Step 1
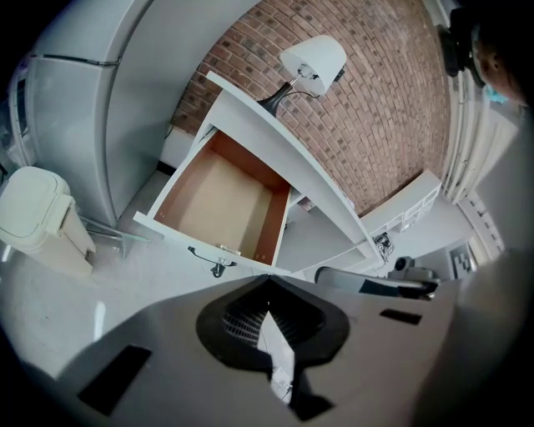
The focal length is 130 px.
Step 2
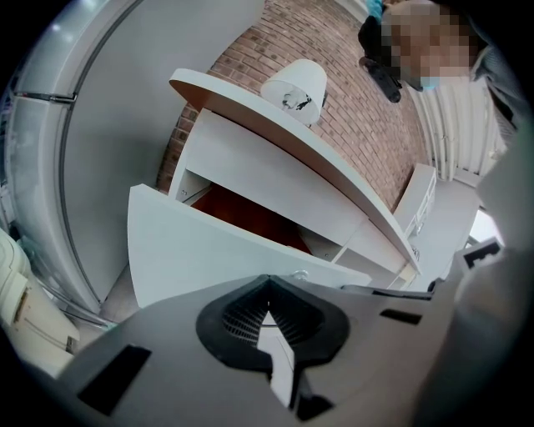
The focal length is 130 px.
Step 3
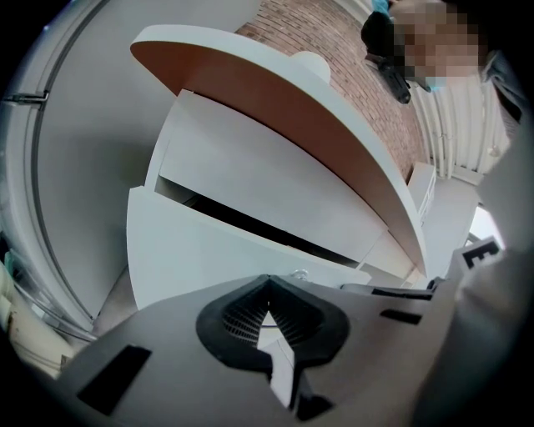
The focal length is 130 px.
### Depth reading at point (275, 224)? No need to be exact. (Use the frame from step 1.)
379 millimeters

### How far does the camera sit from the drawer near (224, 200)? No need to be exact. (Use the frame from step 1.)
367 millimeters

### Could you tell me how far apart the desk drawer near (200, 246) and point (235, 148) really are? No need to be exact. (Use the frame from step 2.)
117 millimeters

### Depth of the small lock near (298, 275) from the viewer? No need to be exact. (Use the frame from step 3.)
116 millimeters

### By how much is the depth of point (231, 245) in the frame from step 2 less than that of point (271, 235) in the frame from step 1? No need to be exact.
267 millimeters

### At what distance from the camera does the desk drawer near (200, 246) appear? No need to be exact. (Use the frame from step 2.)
95 millimeters

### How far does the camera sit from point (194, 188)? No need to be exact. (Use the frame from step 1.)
317 millimeters

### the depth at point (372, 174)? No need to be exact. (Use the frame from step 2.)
931 millimeters

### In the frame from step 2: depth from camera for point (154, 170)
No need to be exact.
465 millimeters

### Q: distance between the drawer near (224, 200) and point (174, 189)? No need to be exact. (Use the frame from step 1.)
157 millimeters

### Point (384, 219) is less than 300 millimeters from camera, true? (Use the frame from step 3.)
Yes

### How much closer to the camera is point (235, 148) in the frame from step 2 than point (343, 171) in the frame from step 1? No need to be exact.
867 millimeters

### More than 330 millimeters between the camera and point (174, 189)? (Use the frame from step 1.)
No

